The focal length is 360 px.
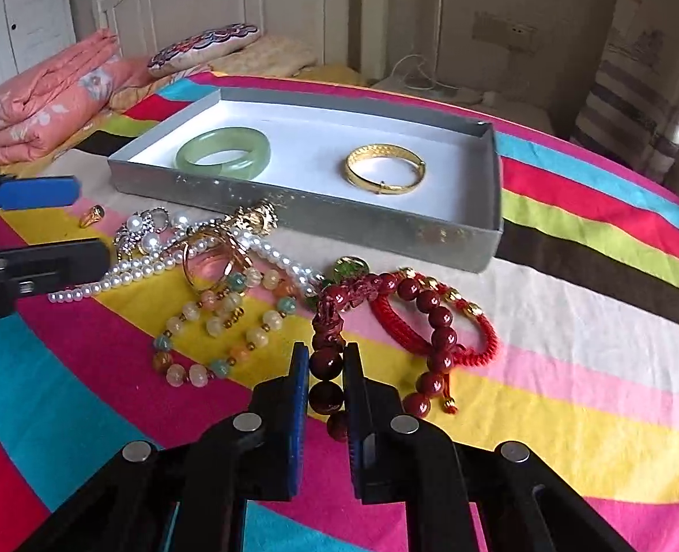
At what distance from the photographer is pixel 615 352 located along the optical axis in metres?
0.15

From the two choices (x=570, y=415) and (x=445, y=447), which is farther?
(x=570, y=415)

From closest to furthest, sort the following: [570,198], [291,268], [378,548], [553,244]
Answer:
[378,548] → [291,268] → [553,244] → [570,198]

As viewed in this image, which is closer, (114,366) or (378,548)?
(378,548)

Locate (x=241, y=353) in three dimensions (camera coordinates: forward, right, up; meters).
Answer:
(0.157, -0.045, -0.036)

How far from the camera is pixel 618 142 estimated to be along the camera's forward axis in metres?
0.54

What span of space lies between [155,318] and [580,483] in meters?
0.22

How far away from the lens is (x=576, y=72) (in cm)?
73.5

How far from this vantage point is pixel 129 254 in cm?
19.8

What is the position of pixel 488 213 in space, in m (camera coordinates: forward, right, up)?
(0.209, 0.094, 0.039)

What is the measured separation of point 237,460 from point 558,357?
162mm

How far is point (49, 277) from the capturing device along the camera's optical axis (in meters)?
0.10

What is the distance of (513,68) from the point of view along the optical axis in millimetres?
824

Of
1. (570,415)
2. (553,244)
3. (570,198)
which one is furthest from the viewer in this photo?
(570,198)

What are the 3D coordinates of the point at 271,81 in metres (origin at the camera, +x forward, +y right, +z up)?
(0.444, -0.094, 0.275)

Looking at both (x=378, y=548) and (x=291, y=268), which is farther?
(x=291, y=268)

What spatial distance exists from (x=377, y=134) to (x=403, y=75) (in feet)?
2.63

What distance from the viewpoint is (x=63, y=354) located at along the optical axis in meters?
0.15

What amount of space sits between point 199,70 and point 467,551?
3.410 feet

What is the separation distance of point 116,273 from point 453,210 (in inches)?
8.80

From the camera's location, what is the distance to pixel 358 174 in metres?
0.26

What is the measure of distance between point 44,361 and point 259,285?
0.14 meters

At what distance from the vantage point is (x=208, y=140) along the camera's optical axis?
0.28m
